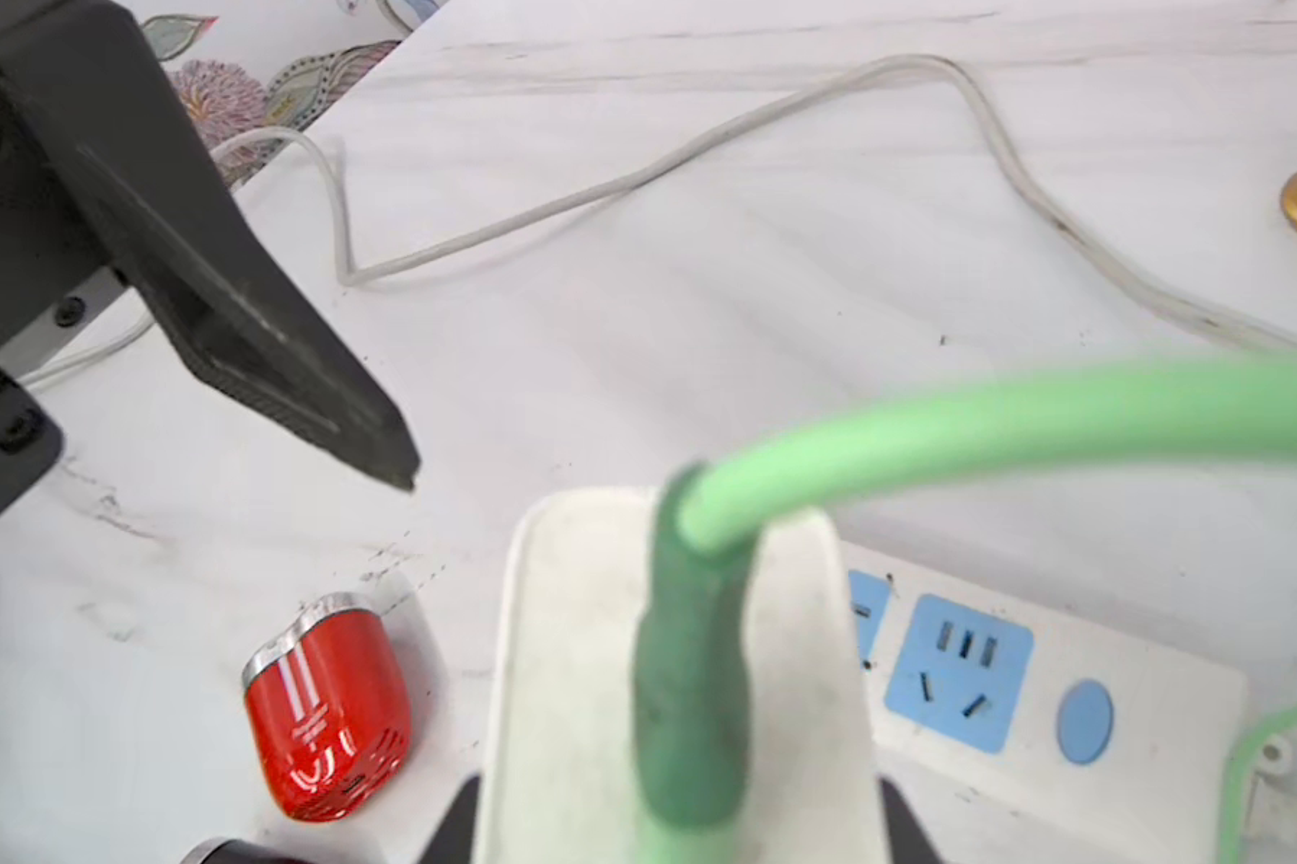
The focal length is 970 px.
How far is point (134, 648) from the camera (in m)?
0.450
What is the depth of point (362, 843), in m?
0.346
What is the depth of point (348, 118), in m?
0.666
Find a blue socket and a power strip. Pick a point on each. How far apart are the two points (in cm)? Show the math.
Blue socket: at (968, 681), depth ≈ 26.8 cm
Power strip: at (1153, 788), depth ≈ 23.6 cm
Offset in the image plane ≈ 3.8 cm
Depth offset = 26.8 - 23.6 = 3.2 cm
Straight-line distance = √(offset in the image plane² + depth offset²) = √(3.8² + 3.2²) = 5.0 cm
